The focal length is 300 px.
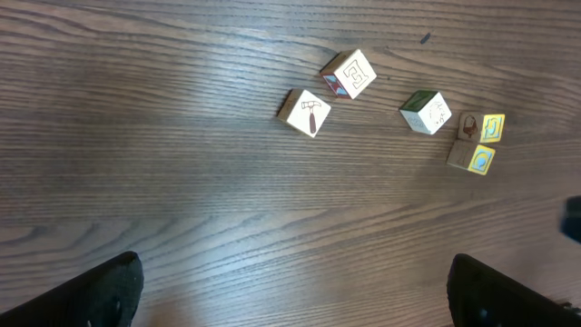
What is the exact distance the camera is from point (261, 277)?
30.6 cm

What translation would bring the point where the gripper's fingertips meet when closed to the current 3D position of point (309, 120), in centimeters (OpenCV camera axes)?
(1.6, -7.0, 15.0)

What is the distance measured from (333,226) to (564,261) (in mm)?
442

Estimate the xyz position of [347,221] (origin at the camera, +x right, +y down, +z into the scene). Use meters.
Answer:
(0.061, 0.062, 0.321)

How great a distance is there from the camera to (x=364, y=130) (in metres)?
0.299

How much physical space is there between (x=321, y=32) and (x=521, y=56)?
255 mm

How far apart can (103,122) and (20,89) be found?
5.4 centimetres

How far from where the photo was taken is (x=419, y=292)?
1.274ft

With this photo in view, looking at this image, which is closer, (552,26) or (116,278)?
(116,278)

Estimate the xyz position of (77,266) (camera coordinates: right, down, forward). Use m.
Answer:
(-0.180, 0.086, 0.246)

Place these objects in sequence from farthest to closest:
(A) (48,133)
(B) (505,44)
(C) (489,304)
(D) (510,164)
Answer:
1. (D) (510,164)
2. (B) (505,44)
3. (A) (48,133)
4. (C) (489,304)

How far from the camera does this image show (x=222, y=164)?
0.263m

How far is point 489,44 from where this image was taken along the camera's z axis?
0.321 metres

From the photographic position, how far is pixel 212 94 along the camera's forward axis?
24.5cm

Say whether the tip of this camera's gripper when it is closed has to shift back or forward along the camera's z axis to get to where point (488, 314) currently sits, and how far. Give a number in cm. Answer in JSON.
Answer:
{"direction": "back", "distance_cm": 2.0}

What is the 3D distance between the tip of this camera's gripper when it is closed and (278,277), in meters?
0.234

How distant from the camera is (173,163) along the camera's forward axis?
249 mm

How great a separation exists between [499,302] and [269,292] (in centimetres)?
27.3

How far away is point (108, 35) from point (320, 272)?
11.54 inches

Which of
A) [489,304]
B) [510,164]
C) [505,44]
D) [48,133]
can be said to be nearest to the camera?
[489,304]

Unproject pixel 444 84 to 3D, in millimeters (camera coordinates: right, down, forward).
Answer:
(165, -86, 316)

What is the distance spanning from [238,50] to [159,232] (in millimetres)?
171

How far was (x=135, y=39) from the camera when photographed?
0.715ft

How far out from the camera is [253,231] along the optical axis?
28.9 cm

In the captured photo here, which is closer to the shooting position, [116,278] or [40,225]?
[116,278]

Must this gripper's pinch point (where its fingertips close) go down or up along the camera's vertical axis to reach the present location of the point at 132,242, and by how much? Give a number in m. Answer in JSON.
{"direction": "down", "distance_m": 0.035}

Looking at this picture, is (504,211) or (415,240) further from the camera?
(504,211)
